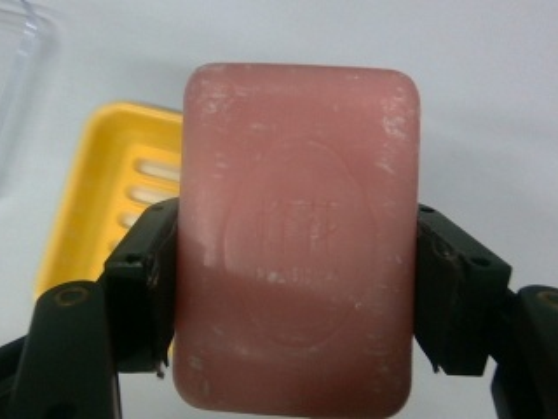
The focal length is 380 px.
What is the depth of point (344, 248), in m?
0.08
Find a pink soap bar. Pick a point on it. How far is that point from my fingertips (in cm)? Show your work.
Where the fingertips would meet: at (278, 238), depth ≈ 11.2 cm
Pink soap bar: at (297, 222), depth ≈ 8.1 cm
Forward = object depth − fingertip depth = 8.1 − 11.2 = -3.1 cm
Right of the fingertips ≈ 0.2 cm
Down from the fingertips ≈ -0.6 cm
Distance = √(forward² + right² + down²) = √((-3.1)² + 0.2² + (-0.6)²) = 3.2 cm
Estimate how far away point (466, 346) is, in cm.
7.3
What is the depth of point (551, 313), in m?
0.06
